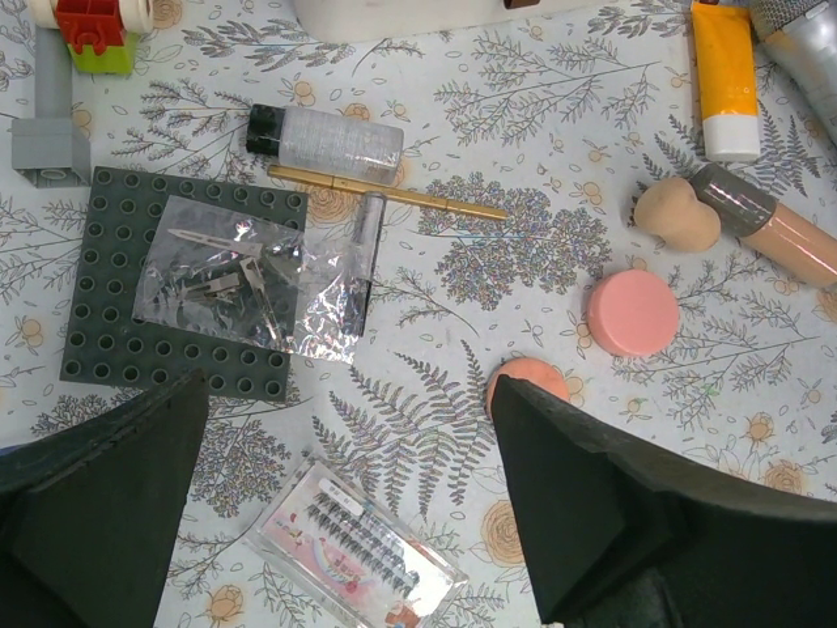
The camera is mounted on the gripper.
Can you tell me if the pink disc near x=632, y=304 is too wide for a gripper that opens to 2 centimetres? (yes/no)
Yes.

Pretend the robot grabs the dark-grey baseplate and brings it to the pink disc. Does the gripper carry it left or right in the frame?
right

